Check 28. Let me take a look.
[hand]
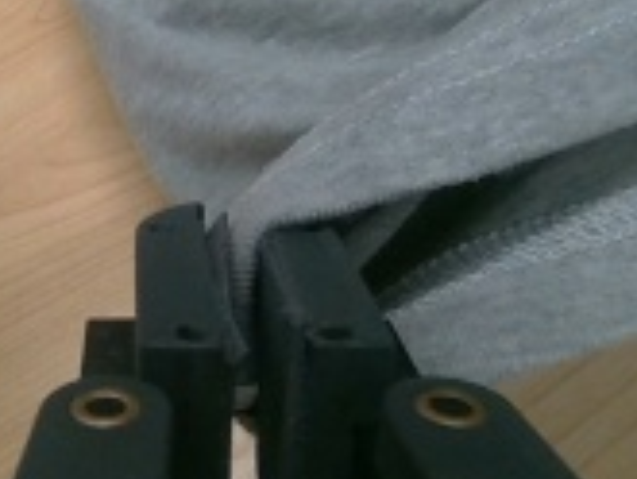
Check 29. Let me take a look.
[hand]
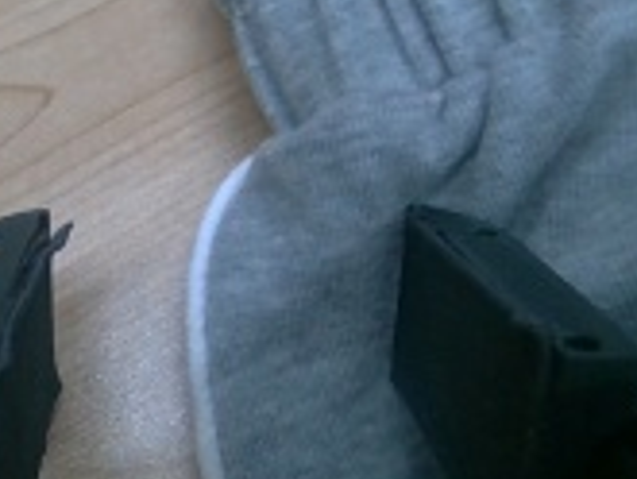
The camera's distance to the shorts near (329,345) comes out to 0.096 m.
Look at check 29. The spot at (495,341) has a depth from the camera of 0.080 m.
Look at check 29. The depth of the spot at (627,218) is 0.100 m.
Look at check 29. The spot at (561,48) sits 0.106 m from the camera.
